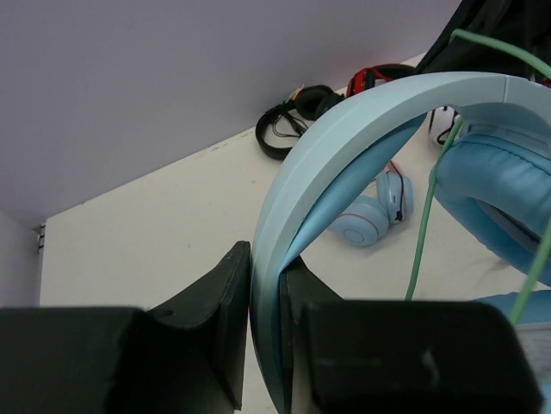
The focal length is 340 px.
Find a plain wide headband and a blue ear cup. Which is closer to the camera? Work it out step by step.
Plain wide headband: at (330, 166), depth ≈ 9.8 cm
Blue ear cup: at (362, 223), depth ≈ 49.8 cm
Comparison: 9.8 < 49.8
Closer: plain wide headband
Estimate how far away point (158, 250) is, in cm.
63.6
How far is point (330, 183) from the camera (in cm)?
10.3
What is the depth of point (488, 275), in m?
0.482
